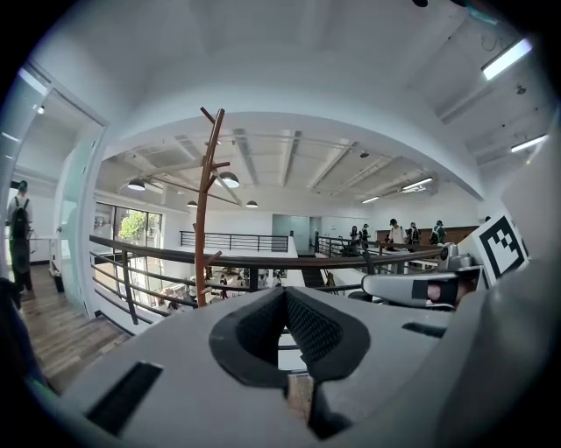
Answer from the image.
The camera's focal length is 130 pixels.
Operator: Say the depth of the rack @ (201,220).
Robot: It's 0.46m away.
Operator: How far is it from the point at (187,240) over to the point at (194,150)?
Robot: Around 4.85m.
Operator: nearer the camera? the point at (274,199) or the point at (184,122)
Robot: Closer: the point at (184,122)
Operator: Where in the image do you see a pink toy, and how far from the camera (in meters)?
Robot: The camera can't see the pink toy from here.
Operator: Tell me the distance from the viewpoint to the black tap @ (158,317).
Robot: I don't see any black tap in this image.
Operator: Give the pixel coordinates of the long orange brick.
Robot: I don't see the long orange brick anywhere in the frame.
